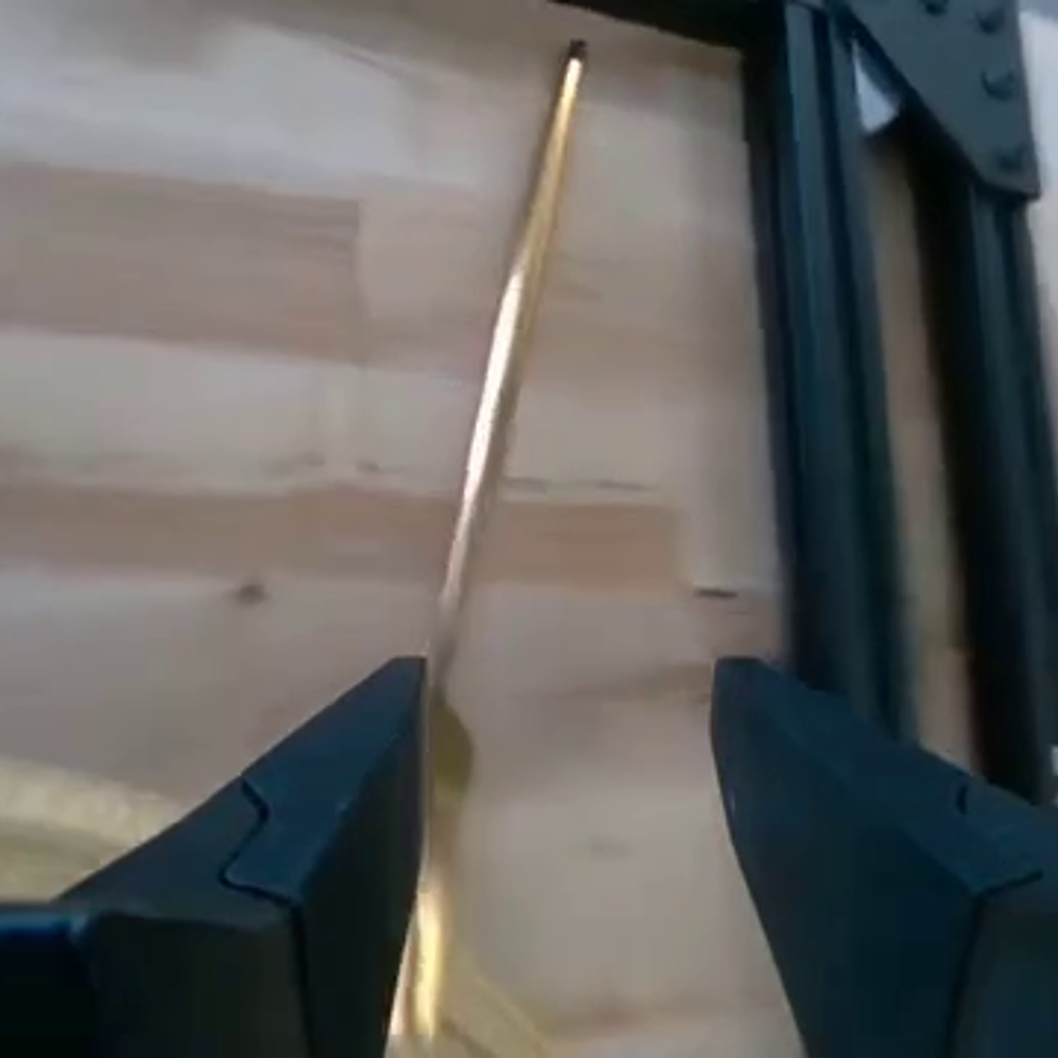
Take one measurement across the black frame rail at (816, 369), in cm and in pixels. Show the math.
Physical span ≈ 2.7 cm
Opposite edges: (771, 373), (882, 364)
Span in pixels = √((882 - 771)² + (373 - 364)²) = 111 px
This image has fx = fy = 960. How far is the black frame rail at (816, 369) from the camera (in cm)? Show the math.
Depth = focal length · physical span / span in pixels = 960 · 2.7 / 111 = 23.4 cm
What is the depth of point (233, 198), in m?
0.204
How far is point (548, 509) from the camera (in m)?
0.219
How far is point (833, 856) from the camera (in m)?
0.078
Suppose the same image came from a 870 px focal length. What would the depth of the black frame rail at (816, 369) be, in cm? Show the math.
Depth = focal length · physical span / span in pixels = 870 · 2.7 / 111 = 21.2 cm
